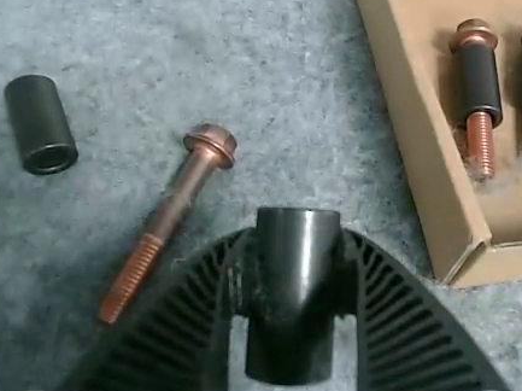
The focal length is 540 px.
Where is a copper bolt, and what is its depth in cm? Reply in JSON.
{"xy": [210, 144], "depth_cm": 19.3}
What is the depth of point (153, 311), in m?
0.093
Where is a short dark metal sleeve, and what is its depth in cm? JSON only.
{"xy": [47, 150], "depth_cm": 18.5}
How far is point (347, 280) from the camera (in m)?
0.111
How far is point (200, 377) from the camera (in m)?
0.081
